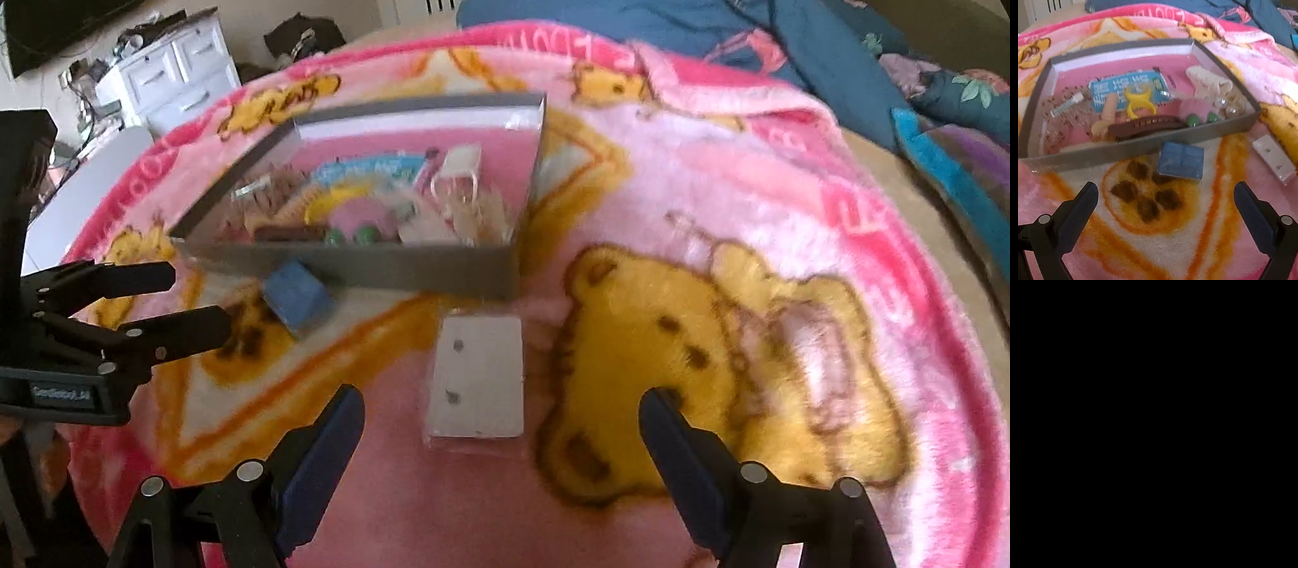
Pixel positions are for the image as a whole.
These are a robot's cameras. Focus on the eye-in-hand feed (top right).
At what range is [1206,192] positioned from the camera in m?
0.163

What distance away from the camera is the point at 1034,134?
0.606ft

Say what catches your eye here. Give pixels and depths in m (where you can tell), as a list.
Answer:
- blue printed card (1121, 87): 0.252 m
- brown toothed hair clip (1146, 126): 0.180 m
- shallow grey cardboard tray (1137, 145): 0.169 m
- yellow plastic ring (1141, 101)
- small blue square box (1182, 161): 0.162 m

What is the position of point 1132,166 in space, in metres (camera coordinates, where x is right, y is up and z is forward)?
(-0.028, -0.029, 0.181)

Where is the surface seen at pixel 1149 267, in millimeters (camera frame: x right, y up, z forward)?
(-8, -111, 118)

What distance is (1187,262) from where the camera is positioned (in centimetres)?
12.2

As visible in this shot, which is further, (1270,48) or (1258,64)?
(1270,48)

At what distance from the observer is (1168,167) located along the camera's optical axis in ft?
0.530

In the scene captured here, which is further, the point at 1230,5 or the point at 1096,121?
the point at 1230,5

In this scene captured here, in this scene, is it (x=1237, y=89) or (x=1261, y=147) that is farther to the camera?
(x=1237, y=89)

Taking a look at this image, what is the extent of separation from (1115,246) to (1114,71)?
0.269 m

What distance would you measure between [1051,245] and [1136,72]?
27.9 centimetres

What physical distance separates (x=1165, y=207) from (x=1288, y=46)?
765mm

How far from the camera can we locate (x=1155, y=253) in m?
0.127

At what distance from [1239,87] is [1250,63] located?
158 mm

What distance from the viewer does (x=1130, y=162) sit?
0.184m

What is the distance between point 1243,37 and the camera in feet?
1.323

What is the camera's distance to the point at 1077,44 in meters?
0.365
